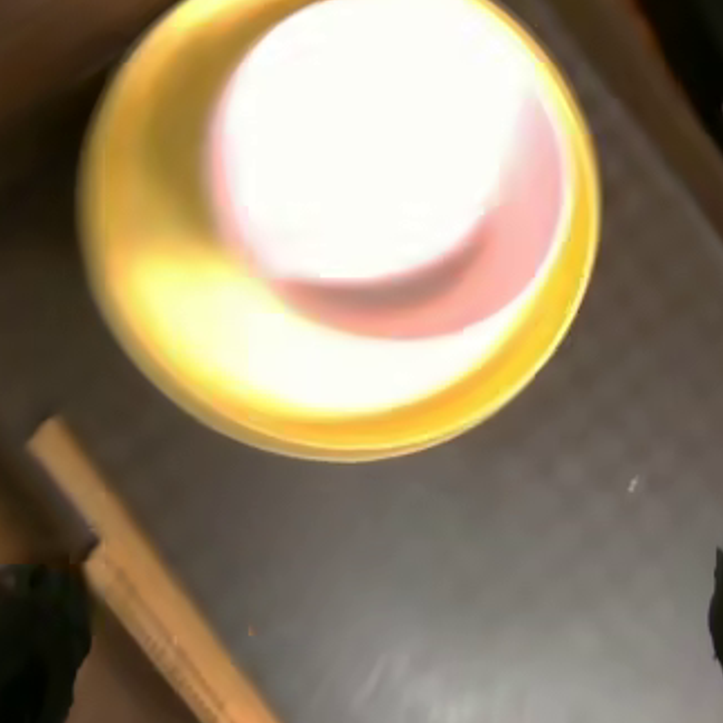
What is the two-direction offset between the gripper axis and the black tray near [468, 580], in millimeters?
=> To center the black tray near [468, 580] on the tool axis, the gripper moves 28 millimeters right and 138 millimeters down.
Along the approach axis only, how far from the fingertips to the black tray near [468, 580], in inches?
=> The forward distance from the fingertips along the gripper's pointing direction to the black tray near [468, 580] is 5.3 inches.
